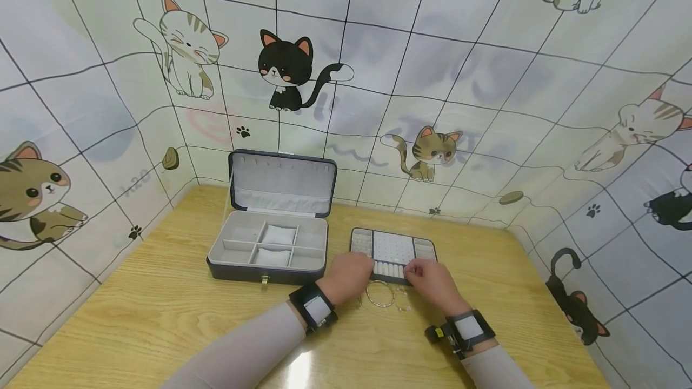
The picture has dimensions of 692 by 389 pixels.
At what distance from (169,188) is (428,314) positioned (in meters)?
0.689

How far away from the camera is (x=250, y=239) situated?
0.628 m

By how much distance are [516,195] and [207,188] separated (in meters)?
0.871

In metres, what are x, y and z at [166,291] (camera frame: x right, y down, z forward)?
(-0.345, 0.208, 0.503)

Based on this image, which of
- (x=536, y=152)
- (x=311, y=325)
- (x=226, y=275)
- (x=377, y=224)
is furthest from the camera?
(x=377, y=224)

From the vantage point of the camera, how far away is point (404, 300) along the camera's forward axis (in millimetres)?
563

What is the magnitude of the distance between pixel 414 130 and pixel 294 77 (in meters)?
0.294

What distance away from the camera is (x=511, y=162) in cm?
62.0

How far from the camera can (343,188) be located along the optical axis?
0.734 meters

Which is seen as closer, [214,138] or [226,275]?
[226,275]

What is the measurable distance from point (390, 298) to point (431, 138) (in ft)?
1.372

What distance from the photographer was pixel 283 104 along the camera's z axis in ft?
1.872

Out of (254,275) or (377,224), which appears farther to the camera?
(377,224)

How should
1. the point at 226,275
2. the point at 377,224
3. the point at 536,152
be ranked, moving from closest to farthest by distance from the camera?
the point at 226,275 → the point at 536,152 → the point at 377,224

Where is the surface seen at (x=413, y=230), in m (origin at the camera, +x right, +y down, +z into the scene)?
(0.204, 0.110, 0.730)

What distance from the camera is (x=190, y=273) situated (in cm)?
53.9

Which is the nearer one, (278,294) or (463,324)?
(463,324)

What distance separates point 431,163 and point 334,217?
0.310 metres

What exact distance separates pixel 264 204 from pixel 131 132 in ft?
0.980

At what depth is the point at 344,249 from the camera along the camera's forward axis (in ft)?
2.105

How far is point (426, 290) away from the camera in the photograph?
0.500m

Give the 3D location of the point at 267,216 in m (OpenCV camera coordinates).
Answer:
(-0.184, 0.056, 0.636)

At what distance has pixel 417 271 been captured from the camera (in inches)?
23.17
